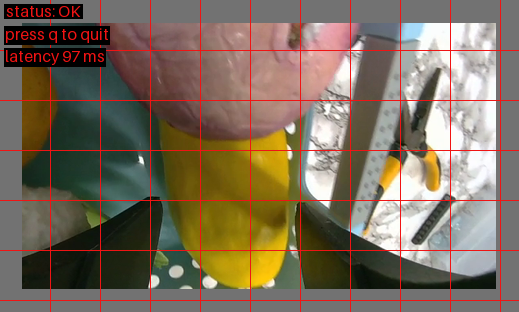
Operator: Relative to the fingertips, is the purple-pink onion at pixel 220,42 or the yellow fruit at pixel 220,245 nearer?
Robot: the yellow fruit
